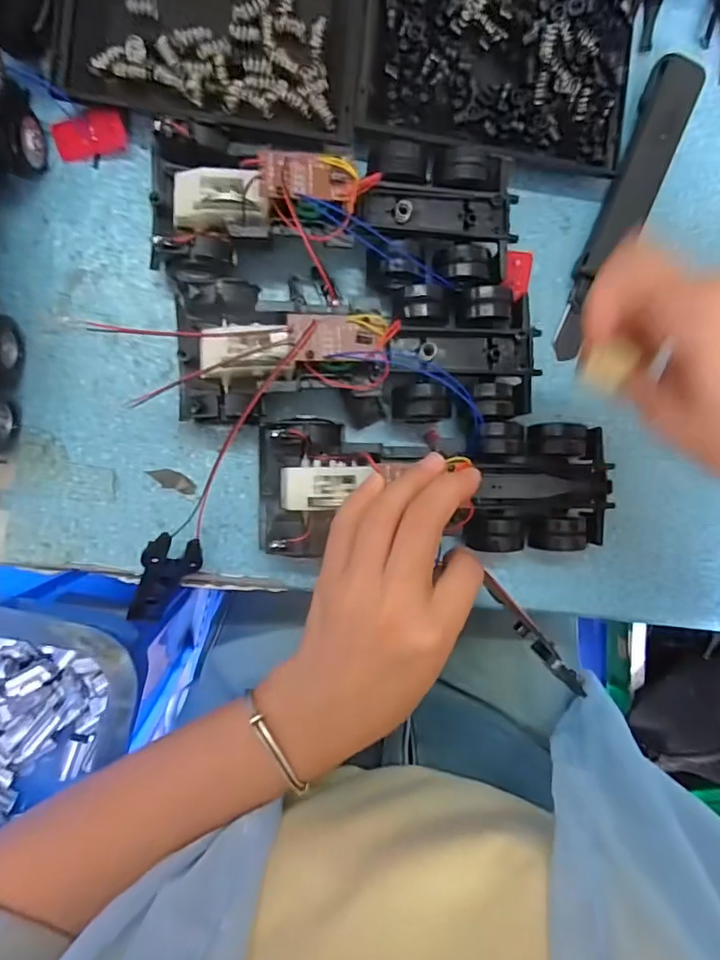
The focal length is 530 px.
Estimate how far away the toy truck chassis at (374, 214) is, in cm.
27.7
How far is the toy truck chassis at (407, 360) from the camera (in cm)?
28.2
